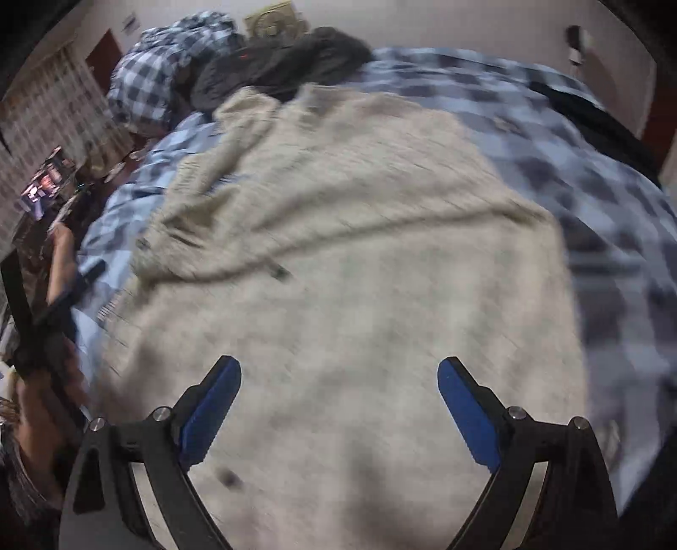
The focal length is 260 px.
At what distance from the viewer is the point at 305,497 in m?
0.111

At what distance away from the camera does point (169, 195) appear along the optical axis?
0.812 feet

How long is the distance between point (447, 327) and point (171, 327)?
0.211m

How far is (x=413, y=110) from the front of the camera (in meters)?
0.242

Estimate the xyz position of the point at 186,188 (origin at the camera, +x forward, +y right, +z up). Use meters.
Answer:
(0.243, -0.172, 0.112)

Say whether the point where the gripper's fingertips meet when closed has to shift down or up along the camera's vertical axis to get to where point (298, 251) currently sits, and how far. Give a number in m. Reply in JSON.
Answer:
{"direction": "up", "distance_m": 0.063}

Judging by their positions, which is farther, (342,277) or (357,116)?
(357,116)

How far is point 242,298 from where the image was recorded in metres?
0.187

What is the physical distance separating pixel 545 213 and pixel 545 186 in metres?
0.055

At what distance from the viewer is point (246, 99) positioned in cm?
35.2

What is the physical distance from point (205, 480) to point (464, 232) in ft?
0.835

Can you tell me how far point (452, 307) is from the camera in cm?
14.7

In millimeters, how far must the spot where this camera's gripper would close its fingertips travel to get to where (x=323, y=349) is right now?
28

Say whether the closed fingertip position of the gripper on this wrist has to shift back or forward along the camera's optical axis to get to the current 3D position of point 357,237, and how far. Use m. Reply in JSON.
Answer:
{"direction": "forward", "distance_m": 0.059}

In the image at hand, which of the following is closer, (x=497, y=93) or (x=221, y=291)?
(x=221, y=291)

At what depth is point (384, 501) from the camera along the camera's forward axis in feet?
0.338

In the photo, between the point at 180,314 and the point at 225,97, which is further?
the point at 225,97

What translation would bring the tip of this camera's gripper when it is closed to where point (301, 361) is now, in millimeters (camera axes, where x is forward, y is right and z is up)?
(25, -23, -10)

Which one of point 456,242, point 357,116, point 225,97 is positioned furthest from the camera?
point 225,97

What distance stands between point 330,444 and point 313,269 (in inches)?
4.60

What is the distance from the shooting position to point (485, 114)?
0.860 ft

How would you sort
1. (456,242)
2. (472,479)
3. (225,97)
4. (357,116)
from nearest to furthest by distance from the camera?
(472,479), (456,242), (357,116), (225,97)

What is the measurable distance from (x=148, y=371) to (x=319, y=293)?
0.541 feet

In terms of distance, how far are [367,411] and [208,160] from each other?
30.7 cm

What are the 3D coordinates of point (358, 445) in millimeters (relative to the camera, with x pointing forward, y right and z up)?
(123, 12, -88)

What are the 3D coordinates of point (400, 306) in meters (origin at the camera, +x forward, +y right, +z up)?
(0.156, 0.039, -0.012)

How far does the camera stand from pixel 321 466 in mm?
120
